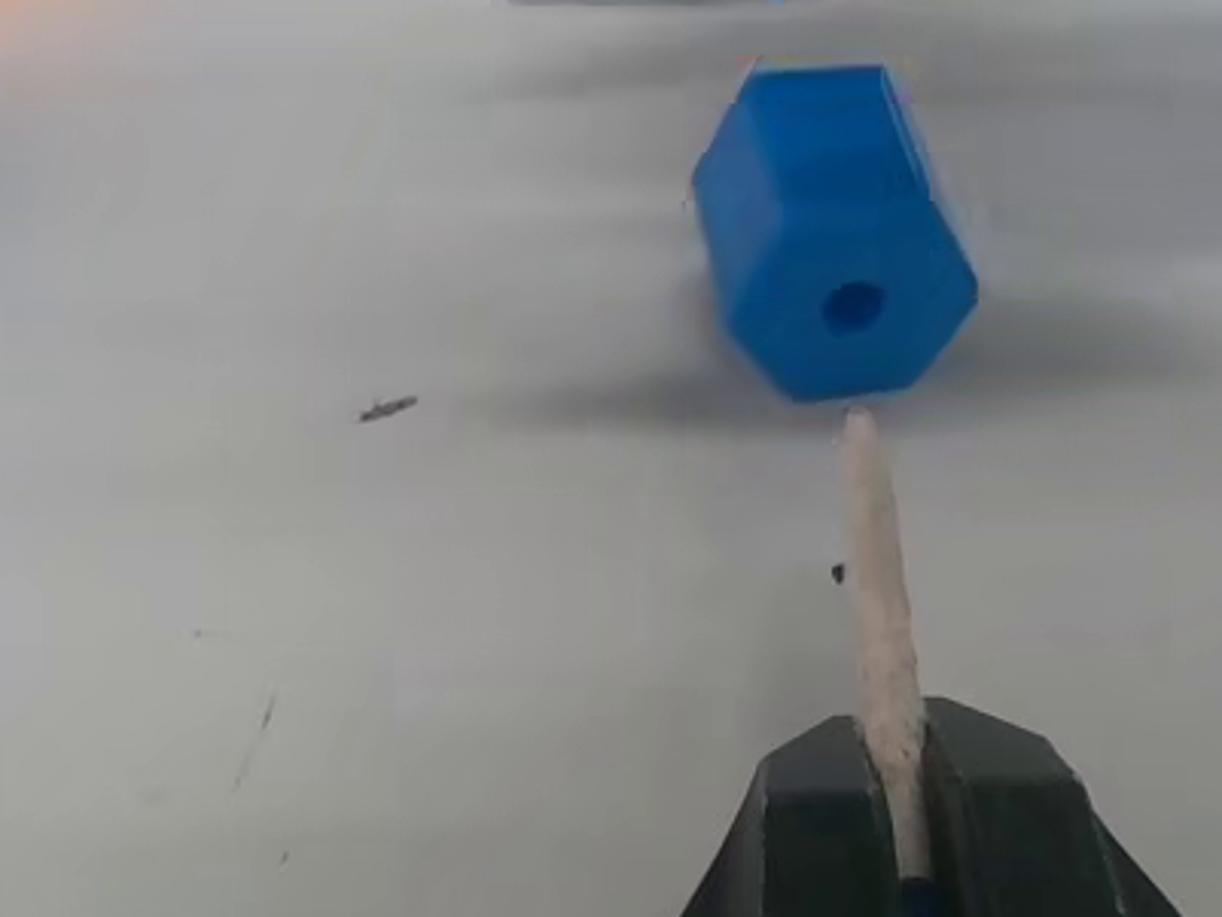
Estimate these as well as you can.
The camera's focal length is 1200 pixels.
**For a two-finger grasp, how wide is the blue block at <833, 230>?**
Approx. 2.8 centimetres.

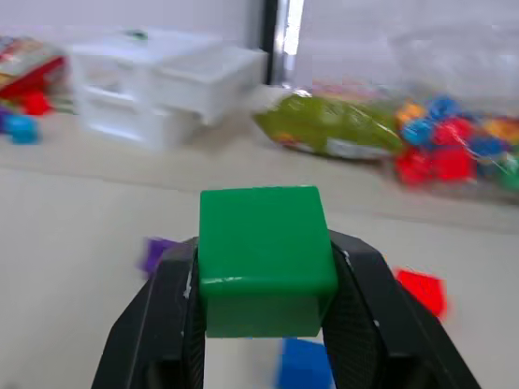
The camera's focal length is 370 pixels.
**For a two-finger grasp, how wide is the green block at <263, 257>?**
Approx. 2.8 centimetres.

